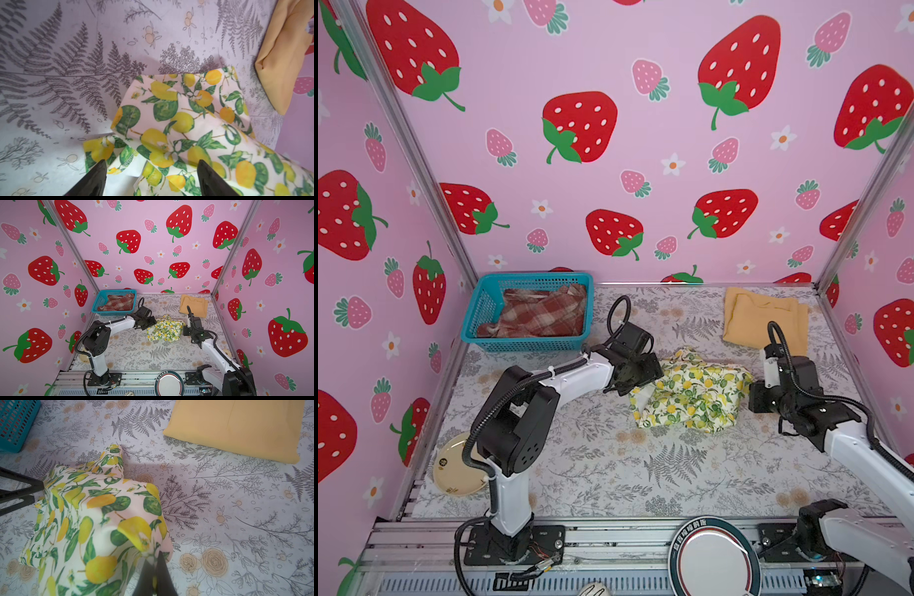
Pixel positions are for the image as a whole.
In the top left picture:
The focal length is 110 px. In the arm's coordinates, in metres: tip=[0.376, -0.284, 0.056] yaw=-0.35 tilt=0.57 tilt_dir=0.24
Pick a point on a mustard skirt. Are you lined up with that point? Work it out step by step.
Mustard skirt: pixel (280, 59)
Spot straight below the gripper: (148, 161)
Gap right in the image ≈ 0.291 m
Gap up in the image ≈ 0.109 m
Image right, in the arm's axes = (cos(yaw), sin(yaw)) = (cos(-0.35), sin(-0.35)) = (0.939, -0.343)
Image up, in the arm's axes = (-sin(yaw), cos(yaw)) = (0.343, 0.939)
Move = gap right * image right + gap up * image up = 0.291 * (0.939, -0.343) + 0.109 * (0.343, 0.939) = (0.311, 0.003) m
Goal = tip + move = (0.376, -0.284) + (0.311, 0.003) = (0.687, -0.281) m
Distance to move = sqrt(0.311^2 + 0.003^2) = 0.311 m
Lined up (within 0.02 m)? 0.311 >= 0.02, so no
